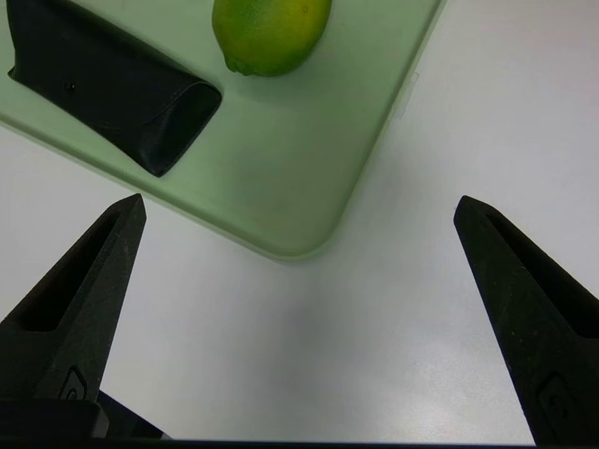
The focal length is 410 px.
Need depth of the point at x=435, y=86 from the camera.
Answer: 25.6 centimeters
How far from the camera would you say the point at x=193, y=110 is?
Answer: 25.9 centimeters
What distance is the point at x=321, y=414 from the camera at?
Answer: 25.0 centimeters
From the viewpoint of this shot, is the point at x=431, y=379 under 10 centimeters away? (Y/N)
Answer: N
I want to know how far the point at x=420, y=130 is from the camera.
Answer: 25.5 centimeters
how far the point at x=431, y=379 from the point at x=193, y=110
Answer: 22.1 centimeters
Straight-line distance, the point at x=439, y=21 to the point at x=321, y=414?
Answer: 25.4 centimeters
